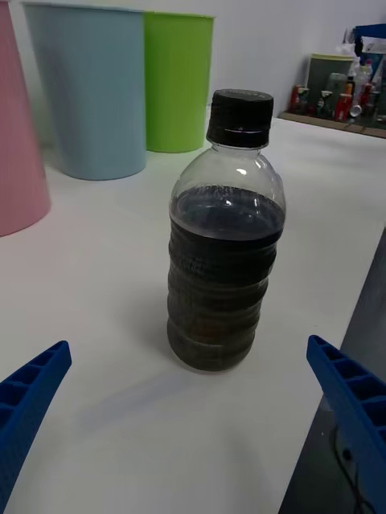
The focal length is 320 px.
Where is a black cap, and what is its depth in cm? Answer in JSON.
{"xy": [240, 117], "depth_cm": 14.5}
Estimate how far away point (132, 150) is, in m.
0.505
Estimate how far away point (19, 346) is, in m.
0.246
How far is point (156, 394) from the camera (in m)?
0.219
